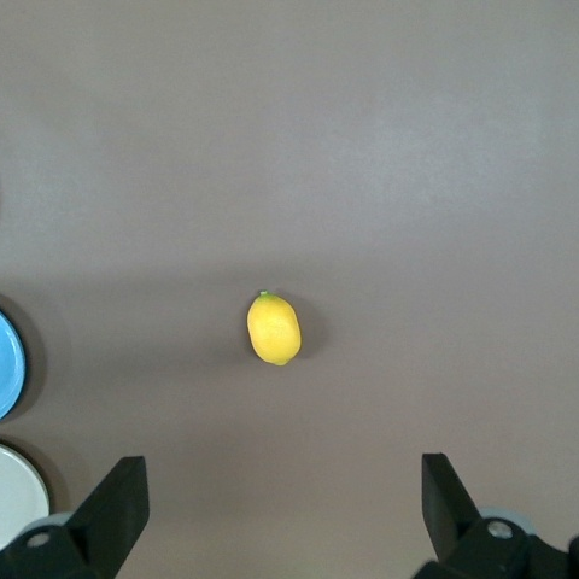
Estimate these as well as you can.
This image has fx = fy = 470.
sideways move needed to align with the small bright-yellow dimpled lemon at <272, 320>, in centimeters? Answer: My estimate is 3.8 centimeters left.
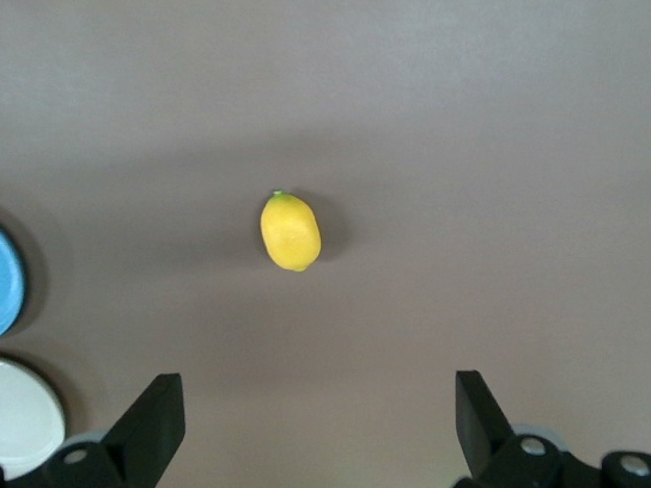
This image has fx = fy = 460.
sideways move needed to align with the small bright-yellow dimpled lemon at <289, 220>, in centimeters? Answer: My estimate is 5.2 centimeters left.
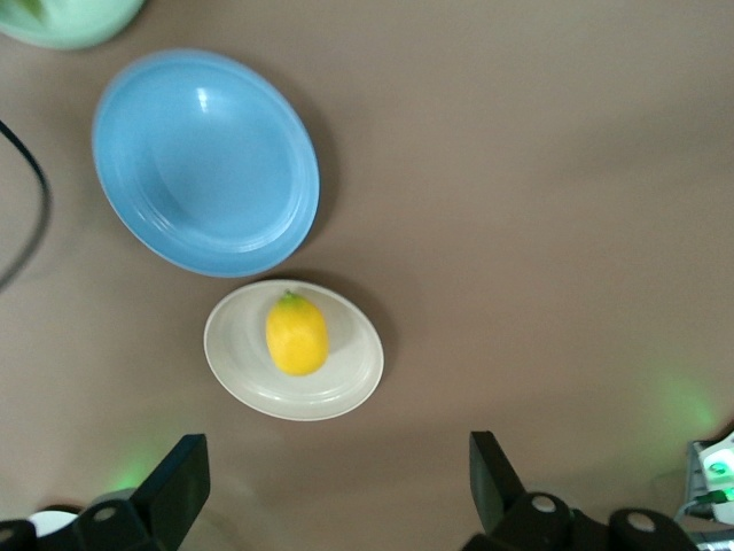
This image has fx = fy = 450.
sideways move needed to align with the small bright-yellow dimpled lemon at <296, 335>, in centimeters? Answer: My estimate is 5.6 centimeters left.
